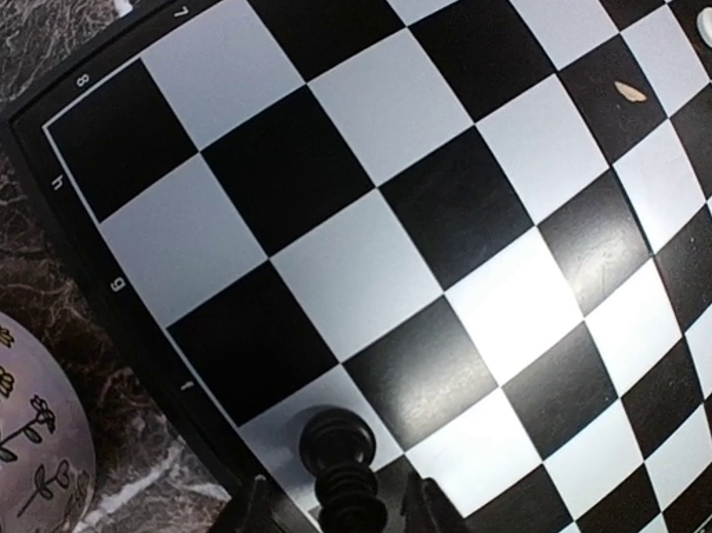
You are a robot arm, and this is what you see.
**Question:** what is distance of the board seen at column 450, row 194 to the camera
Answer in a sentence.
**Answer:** The camera is separated from the board seen at column 450, row 194 by 11.8 centimeters.

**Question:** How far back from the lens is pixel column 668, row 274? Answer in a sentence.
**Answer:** From the viewpoint of this photo, pixel column 668, row 274 is 12.9 centimeters away.

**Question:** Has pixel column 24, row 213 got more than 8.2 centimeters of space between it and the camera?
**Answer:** Yes.

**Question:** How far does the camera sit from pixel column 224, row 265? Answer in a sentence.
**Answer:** In this image, the depth of pixel column 224, row 265 is roughly 11.2 centimeters.

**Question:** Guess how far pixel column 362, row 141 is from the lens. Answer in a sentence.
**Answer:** Seen from the camera, pixel column 362, row 141 lies at a depth of 11.4 centimeters.

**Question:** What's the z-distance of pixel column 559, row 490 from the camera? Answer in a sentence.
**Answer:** From the viewpoint of this photo, pixel column 559, row 490 is 13.0 centimeters away.

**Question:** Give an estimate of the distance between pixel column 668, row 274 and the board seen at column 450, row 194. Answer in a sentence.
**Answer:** The estimated distance from the board seen at column 450, row 194 to pixel column 668, row 274 is 8.0 centimeters.

